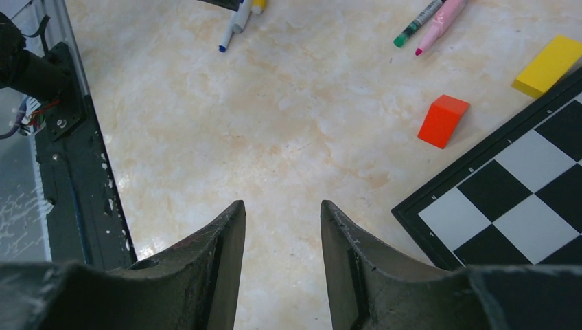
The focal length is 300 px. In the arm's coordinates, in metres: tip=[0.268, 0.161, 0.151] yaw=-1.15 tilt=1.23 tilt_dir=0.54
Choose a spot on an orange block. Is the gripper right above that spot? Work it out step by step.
Orange block: pixel (443, 120)
Spot straight below the gripper: (335, 236)
Offset right in the image ≈ 0.102 m
Offset up in the image ≈ 0.091 m
Image right, in the arm's axes = (cos(yaw), sin(yaw)) = (cos(-1.15), sin(-1.15)) = (0.408, -0.913)
Image up, in the arm's axes = (-sin(yaw), cos(yaw)) = (0.913, 0.408)
Move = offset right * image right + offset up * image up = 0.102 * (0.408, -0.913) + 0.091 * (0.913, 0.408) = (0.125, -0.056) m
Target = tip + move = (0.268, 0.161) + (0.125, -0.056) = (0.393, 0.105) m
Distance to move = sqrt(0.125^2 + (-0.056)^2) = 0.137 m
Lined up (within 0.02 m)? 0.137 >= 0.02, so no
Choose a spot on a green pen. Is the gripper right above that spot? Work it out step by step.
Green pen: pixel (416, 23)
Spot straight below the gripper: (335, 236)
Offset right in the image ≈ 0.096 m
Offset up in the image ≈ 0.205 m
Image right, in the arm's axes = (cos(yaw), sin(yaw)) = (cos(-1.15), sin(-1.15)) = (0.408, -0.913)
Image up, in the arm's axes = (-sin(yaw), cos(yaw)) = (0.913, 0.408)
Move = offset right * image right + offset up * image up = 0.096 * (0.408, -0.913) + 0.205 * (0.913, 0.408) = (0.226, -0.004) m
Target = tip + move = (0.268, 0.161) + (0.226, -0.004) = (0.494, 0.157) m
Distance to move = sqrt(0.226^2 + (-0.004)^2) = 0.226 m
Lined up (within 0.02 m)? 0.226 >= 0.02, so no
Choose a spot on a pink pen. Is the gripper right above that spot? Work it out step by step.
Pink pen: pixel (440, 20)
Spot straight below the gripper: (335, 236)
Offset right in the image ≈ 0.116 m
Offset up in the image ≈ 0.193 m
Image right, in the arm's axes = (cos(yaw), sin(yaw)) = (cos(-1.15), sin(-1.15)) = (0.408, -0.913)
Image up, in the arm's axes = (-sin(yaw), cos(yaw)) = (0.913, 0.408)
Move = offset right * image right + offset up * image up = 0.116 * (0.408, -0.913) + 0.193 * (0.913, 0.408) = (0.224, -0.027) m
Target = tip + move = (0.268, 0.161) + (0.224, -0.027) = (0.492, 0.134) m
Distance to move = sqrt(0.224^2 + (-0.027)^2) = 0.226 m
Lined up (within 0.02 m)? 0.226 >= 0.02, so no
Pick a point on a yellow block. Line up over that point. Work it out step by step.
Yellow block: pixel (549, 65)
Spot straight below the gripper: (335, 236)
Offset right in the image ≈ 0.187 m
Offset up in the image ≈ 0.128 m
Image right, in the arm's axes = (cos(yaw), sin(yaw)) = (cos(-1.15), sin(-1.15)) = (0.408, -0.913)
Image up, in the arm's axes = (-sin(yaw), cos(yaw)) = (0.913, 0.408)
Move = offset right * image right + offset up * image up = 0.187 * (0.408, -0.913) + 0.128 * (0.913, 0.408) = (0.193, -0.119) m
Target = tip + move = (0.268, 0.161) + (0.193, -0.119) = (0.461, 0.042) m
Distance to move = sqrt(0.193^2 + (-0.119)^2) = 0.227 m
Already lined up (within 0.02 m)? 0.227 >= 0.02, so no
